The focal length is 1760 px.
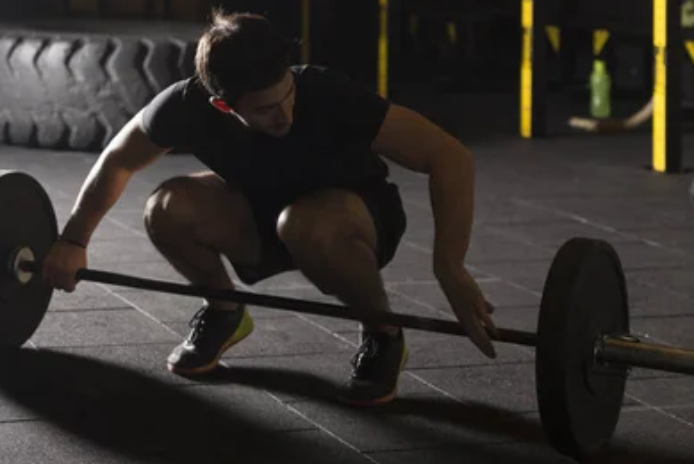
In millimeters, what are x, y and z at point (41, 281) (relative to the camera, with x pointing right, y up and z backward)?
(-604, -97, -3483)

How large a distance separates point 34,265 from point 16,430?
52 cm

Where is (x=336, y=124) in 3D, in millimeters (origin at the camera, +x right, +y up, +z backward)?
(-18, 185, -3020)

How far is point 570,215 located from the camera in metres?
5.24

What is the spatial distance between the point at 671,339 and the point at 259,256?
0.95 m

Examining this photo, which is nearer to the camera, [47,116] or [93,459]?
[93,459]

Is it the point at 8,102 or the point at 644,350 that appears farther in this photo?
the point at 8,102

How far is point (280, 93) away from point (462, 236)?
1.25ft

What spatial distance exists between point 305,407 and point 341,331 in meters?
0.61

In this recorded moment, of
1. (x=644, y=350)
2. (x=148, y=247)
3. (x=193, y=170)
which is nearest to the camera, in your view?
(x=644, y=350)

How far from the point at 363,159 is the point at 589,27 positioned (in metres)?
4.79

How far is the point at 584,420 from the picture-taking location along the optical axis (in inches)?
109

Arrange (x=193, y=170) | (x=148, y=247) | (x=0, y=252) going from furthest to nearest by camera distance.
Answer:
(x=193, y=170)
(x=148, y=247)
(x=0, y=252)

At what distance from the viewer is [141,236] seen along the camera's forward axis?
483 centimetres

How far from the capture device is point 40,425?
298 centimetres

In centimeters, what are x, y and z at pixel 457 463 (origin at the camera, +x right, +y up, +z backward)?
(18, -37, -282)

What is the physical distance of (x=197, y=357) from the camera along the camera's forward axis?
3.33 m

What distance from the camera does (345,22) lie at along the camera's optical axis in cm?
881

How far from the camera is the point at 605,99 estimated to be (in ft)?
24.7

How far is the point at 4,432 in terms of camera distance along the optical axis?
115 inches

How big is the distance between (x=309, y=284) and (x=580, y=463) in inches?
59.7

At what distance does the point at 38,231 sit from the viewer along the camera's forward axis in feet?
11.2
